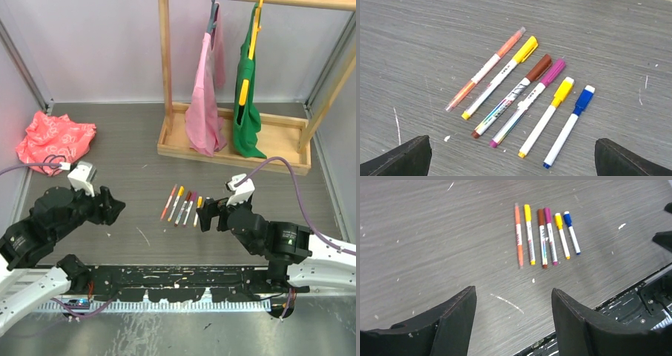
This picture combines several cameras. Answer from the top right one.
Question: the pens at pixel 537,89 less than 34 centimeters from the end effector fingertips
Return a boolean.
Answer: true

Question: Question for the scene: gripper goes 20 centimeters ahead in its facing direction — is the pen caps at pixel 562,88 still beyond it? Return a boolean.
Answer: false

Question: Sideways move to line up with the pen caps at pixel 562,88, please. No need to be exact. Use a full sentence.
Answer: Compared with the fingertips, the pen caps at pixel 562,88 sits off to the side by 6 centimeters to the right.

